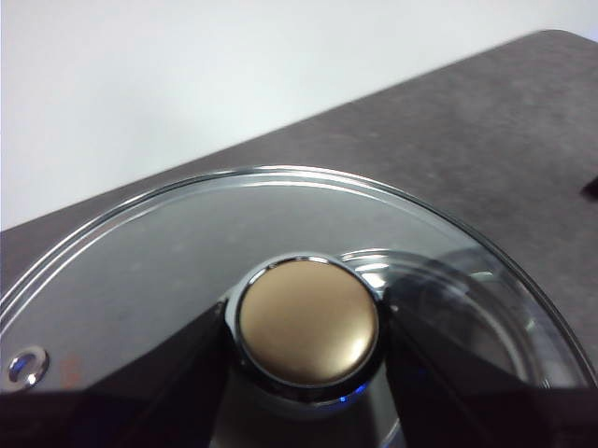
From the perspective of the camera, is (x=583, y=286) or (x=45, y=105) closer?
(x=583, y=286)

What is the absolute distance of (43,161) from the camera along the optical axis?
0.69 meters

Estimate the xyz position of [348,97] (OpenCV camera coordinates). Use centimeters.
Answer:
(8.9, -26.5, 88.3)

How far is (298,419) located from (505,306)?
0.326 ft

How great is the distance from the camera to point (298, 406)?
10.0cm

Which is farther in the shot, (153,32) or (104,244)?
(153,32)

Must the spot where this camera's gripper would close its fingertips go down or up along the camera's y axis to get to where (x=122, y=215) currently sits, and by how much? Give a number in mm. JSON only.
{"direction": "up", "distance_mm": 31}

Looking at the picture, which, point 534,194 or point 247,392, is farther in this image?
point 534,194

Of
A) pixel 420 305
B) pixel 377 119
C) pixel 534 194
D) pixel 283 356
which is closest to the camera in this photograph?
pixel 283 356

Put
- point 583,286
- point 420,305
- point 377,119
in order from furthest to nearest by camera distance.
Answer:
point 377,119, point 583,286, point 420,305

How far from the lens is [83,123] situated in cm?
68.2

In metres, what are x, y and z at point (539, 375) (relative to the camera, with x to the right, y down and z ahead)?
(0.084, 0.055, 0.154)

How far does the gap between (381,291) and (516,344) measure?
0.05 meters

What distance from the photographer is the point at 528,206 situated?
2.022ft

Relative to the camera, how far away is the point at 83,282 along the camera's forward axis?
0.588ft

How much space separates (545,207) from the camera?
2.005ft

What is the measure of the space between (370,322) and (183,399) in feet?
0.15

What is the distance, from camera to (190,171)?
0.79 m

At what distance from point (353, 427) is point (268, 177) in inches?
4.94

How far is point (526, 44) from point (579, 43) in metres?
0.11

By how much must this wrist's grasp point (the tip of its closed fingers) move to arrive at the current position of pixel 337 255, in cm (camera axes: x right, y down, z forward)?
(1.4, -1.3, 5.7)

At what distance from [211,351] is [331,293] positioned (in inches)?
1.30

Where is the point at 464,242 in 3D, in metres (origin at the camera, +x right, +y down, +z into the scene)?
(0.070, 0.008, 0.188)

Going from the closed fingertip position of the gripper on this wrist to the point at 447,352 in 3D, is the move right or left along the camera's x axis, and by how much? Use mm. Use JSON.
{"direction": "right", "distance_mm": 31}

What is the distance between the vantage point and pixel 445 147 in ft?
2.41

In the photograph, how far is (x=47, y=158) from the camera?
2.259ft

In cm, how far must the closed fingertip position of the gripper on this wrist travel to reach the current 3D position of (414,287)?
6.4
